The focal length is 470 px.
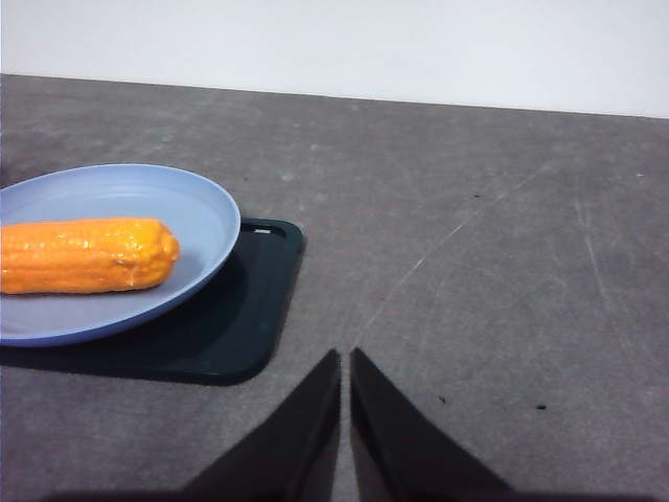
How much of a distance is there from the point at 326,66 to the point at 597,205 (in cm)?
42.0

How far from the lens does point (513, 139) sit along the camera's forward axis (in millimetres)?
594

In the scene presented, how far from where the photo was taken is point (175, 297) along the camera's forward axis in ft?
0.878

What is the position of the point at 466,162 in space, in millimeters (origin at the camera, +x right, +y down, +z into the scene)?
(139, -98, 530)

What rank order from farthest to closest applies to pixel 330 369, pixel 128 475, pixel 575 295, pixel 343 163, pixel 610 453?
pixel 343 163 → pixel 575 295 → pixel 610 453 → pixel 128 475 → pixel 330 369

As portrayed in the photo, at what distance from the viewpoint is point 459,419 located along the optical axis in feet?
0.813

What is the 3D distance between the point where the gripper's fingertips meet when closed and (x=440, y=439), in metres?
0.048

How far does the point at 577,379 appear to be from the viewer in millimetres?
275

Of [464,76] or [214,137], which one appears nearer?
[214,137]

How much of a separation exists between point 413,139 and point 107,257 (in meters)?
0.401

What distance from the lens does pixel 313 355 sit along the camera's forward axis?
28.0 cm

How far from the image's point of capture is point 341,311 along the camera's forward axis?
31.4 centimetres

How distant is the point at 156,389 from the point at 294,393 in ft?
0.624

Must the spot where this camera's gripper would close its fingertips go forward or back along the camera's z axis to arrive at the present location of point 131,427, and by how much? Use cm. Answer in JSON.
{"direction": "forward", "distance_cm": 11.2}

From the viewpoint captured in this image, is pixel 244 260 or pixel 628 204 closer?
pixel 244 260

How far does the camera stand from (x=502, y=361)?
284 millimetres

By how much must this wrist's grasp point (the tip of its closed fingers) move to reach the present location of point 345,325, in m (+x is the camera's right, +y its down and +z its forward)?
(0.001, 0.019, 0.179)

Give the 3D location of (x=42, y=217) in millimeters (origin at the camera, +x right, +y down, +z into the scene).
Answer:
(-231, -25, 364)

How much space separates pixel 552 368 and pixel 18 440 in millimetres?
286

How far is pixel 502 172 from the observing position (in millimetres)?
512

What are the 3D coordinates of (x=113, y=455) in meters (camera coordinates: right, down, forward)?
(-0.108, 0.097, 0.222)

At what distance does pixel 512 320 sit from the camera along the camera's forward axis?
314 millimetres

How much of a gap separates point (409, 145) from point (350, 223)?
0.199 meters

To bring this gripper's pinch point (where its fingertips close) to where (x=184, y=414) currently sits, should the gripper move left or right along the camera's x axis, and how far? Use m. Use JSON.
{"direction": "left", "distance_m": 0.082}

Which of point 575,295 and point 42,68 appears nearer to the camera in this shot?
point 575,295

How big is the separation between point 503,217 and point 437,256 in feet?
0.321

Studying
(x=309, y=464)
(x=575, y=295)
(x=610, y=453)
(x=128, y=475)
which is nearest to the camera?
(x=309, y=464)
